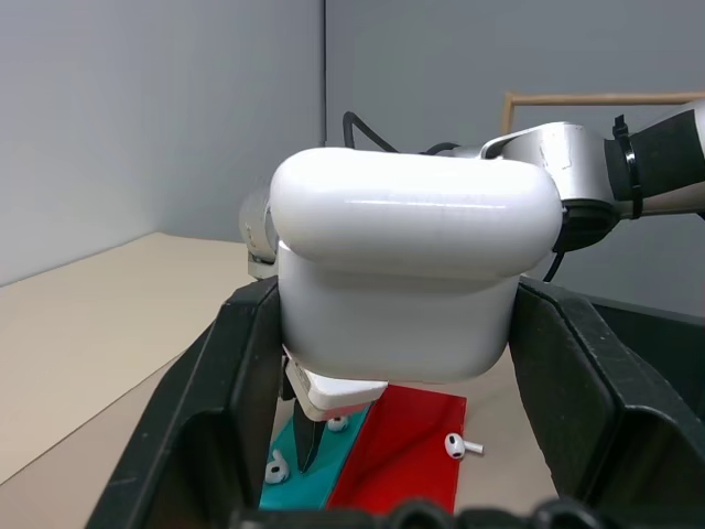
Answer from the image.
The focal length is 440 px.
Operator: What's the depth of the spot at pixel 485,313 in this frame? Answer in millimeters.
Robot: 87
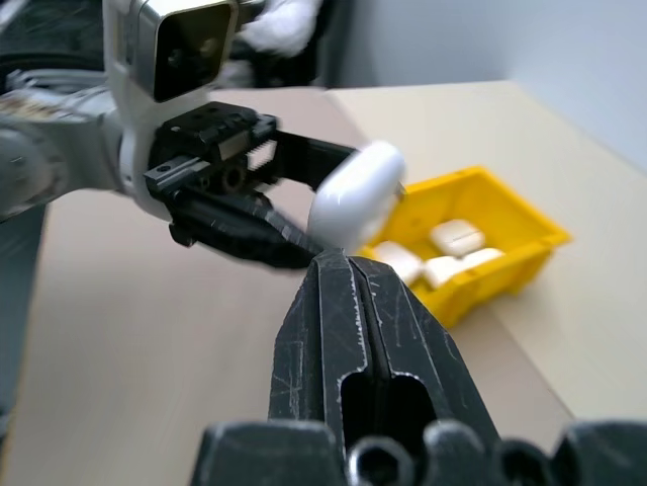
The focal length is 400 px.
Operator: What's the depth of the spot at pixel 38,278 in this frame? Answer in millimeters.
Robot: 355
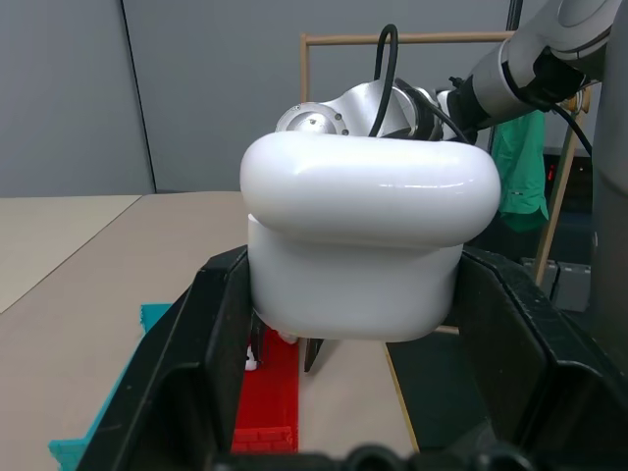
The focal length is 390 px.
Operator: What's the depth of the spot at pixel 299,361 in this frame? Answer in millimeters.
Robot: 318
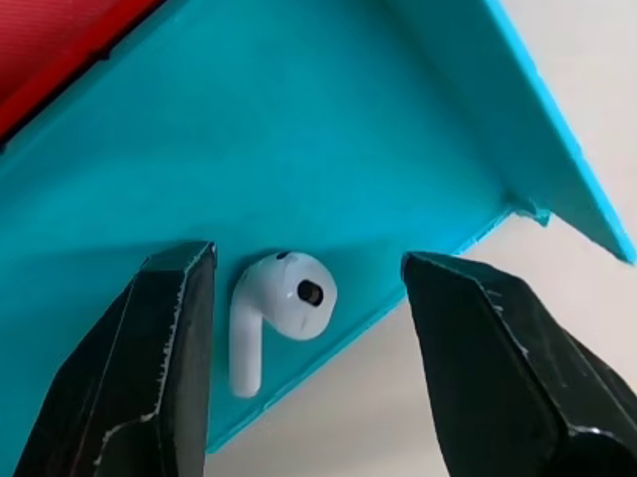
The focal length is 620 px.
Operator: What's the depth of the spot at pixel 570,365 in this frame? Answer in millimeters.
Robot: 72
